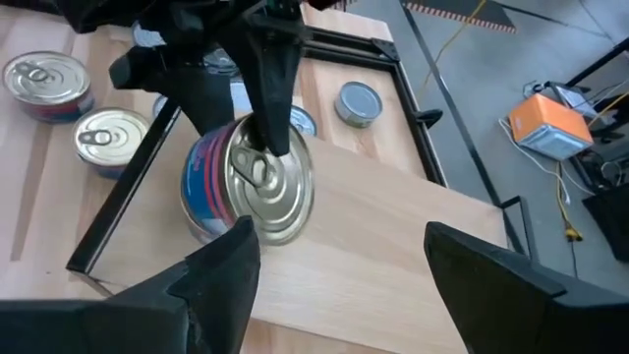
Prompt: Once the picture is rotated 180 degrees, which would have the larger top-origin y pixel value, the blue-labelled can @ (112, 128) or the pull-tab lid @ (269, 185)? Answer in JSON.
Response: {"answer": "the blue-labelled can"}

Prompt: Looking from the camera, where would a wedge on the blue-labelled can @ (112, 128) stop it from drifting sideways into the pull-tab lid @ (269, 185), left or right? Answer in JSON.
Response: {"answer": "right"}

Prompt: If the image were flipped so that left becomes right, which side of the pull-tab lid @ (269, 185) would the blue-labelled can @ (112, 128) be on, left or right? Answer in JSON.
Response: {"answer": "right"}

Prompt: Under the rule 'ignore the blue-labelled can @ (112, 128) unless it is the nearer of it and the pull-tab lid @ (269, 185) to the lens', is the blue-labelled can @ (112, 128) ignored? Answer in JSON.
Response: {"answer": "yes"}

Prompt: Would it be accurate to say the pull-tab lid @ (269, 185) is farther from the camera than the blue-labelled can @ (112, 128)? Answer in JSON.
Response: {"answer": "no"}

